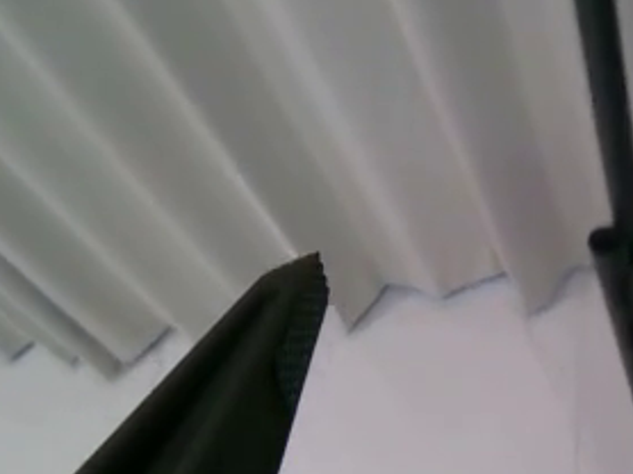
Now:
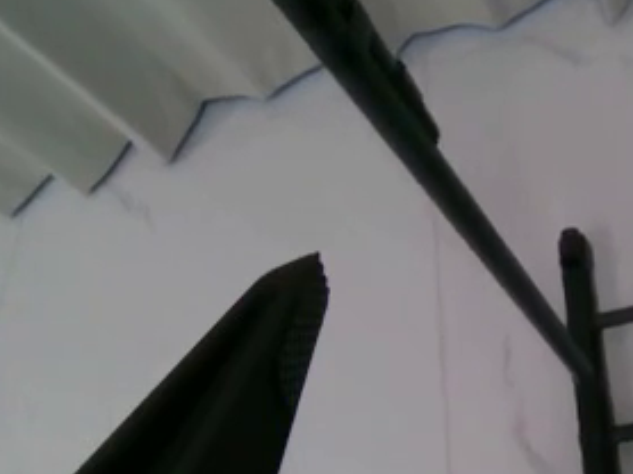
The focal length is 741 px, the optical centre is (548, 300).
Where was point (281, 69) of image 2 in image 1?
[461, 274]
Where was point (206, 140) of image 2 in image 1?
[379, 319]
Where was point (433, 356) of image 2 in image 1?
out of view
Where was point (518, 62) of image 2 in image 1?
out of view
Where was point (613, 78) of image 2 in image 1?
out of view
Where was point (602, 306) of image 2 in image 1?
out of view
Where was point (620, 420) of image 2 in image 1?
out of view
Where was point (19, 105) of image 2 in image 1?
[248, 267]
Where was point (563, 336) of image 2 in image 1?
out of view
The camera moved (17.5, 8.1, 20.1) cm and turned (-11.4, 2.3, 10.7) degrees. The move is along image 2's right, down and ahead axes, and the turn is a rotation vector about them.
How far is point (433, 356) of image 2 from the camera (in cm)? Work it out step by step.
Match in image 1: out of view, so can't triangulate
Depth by eye: about 93.7 cm
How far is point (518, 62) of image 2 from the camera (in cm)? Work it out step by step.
Match in image 1: out of view, so can't triangulate
Depth by eye: about 111.1 cm
